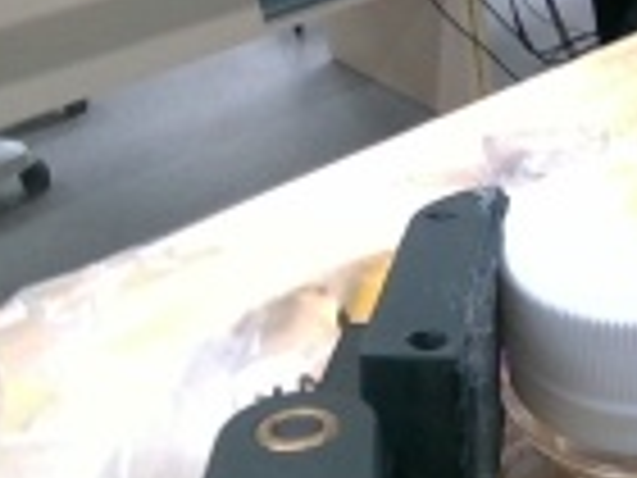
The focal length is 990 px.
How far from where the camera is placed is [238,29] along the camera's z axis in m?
1.60

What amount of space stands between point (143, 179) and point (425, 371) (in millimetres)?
1948

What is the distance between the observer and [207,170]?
6.469 feet

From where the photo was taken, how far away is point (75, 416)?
0.33 metres

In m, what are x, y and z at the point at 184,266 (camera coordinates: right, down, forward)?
(-0.049, 0.010, 0.405)

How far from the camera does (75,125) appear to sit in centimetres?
226.2

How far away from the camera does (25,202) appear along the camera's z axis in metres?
2.01

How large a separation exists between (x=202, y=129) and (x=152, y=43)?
1.904ft

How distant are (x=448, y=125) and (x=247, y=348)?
0.27m

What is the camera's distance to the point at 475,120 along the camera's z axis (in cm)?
62.2

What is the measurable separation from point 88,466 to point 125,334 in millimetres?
93

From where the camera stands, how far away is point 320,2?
64.66 inches

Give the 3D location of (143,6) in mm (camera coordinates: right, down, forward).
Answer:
(-244, -339, 1525)

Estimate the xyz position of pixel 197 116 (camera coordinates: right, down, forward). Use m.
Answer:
(-0.240, -0.260, 2.192)

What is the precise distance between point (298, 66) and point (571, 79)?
5.604 ft

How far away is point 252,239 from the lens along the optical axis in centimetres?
40.4

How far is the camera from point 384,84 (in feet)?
7.06
